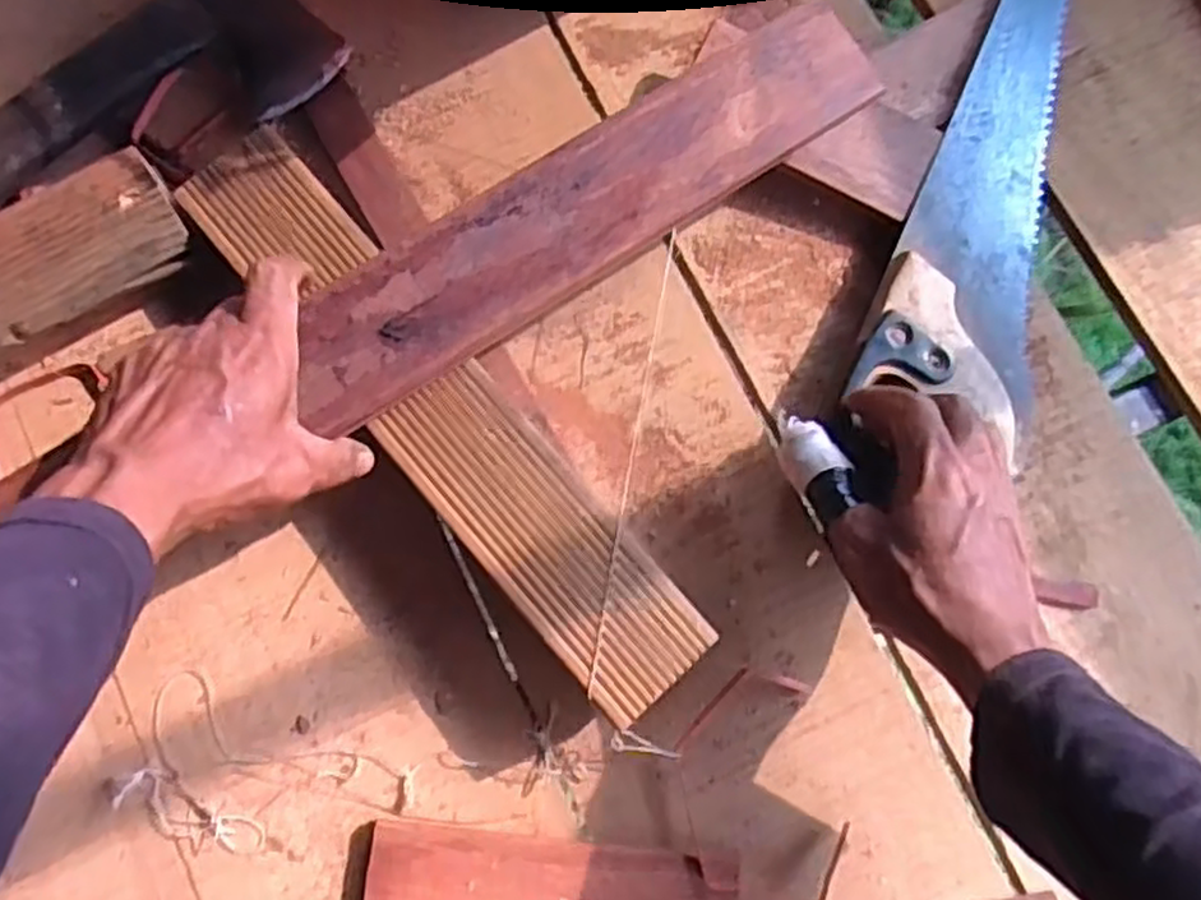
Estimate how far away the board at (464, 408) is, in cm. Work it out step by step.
Edges: (227, 156), (671, 687)
True span ≈ 36.3 cm
Apparent span = sqrt((671 - 227)^2 + (687 - 156)^2) = 692 px
Focal length ≈ 890 px
Depth = focal length * true span / apparent span = 890 * 36.3 / 692 = 46.7 cm
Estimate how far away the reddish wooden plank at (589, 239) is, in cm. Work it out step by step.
Edges: (299, 390), (861, 48)
True span ≈ 33.8 cm
Apparent span = sqrt((861 - 299)^2 + (390 - 48)^2) = 658 px
Depth = focal length * true span / apparent span = 890 * 33.8 / 658 = 45.7 cm
